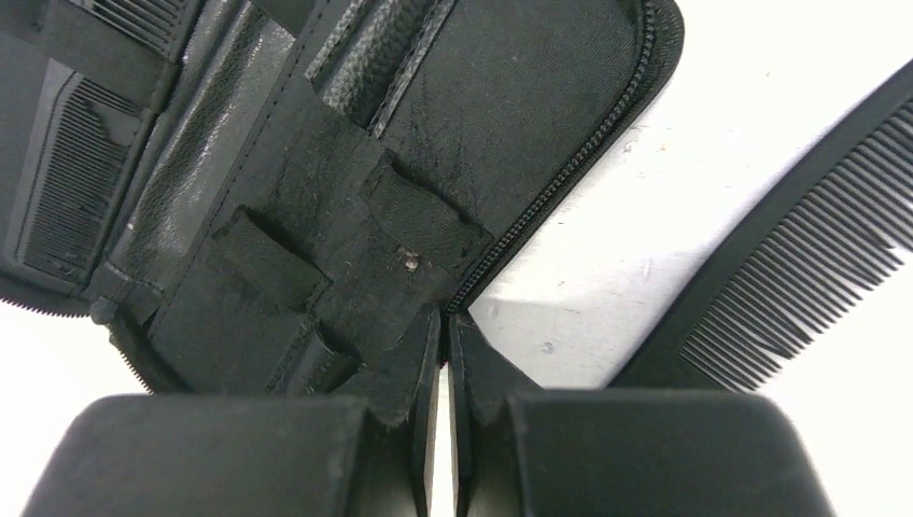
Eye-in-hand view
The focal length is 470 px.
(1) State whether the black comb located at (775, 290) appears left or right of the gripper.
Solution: right
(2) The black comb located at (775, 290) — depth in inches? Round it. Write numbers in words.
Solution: five inches
